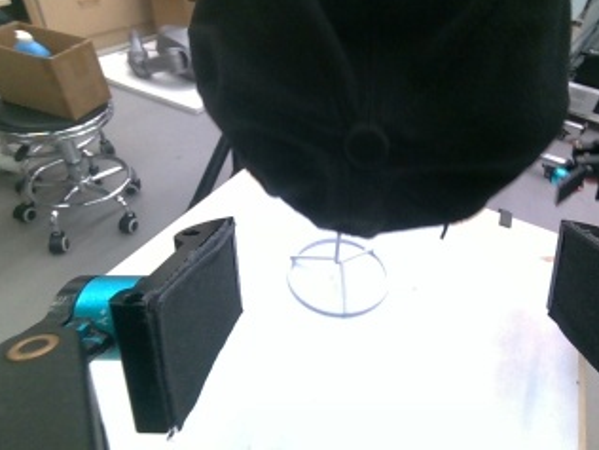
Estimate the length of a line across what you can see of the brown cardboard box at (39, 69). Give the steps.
Physical size ≈ 21.5 cm
Endpoints: (30, 107), (49, 31)
Size in pixels = √((49 − 30)² + (107 − 31)²) = 78 px
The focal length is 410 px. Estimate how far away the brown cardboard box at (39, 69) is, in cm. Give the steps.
Distance = focal length × physical size / size in pixels = 410 × 21.5 / 78 = 113.0 cm
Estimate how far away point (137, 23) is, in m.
2.723
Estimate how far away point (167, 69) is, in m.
2.225
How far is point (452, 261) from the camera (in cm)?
61.0
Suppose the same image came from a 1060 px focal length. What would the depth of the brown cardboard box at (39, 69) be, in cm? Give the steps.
Distance = focal length × physical size / size in pixels = 1060 × 21.5 / 78 = 292.2 cm
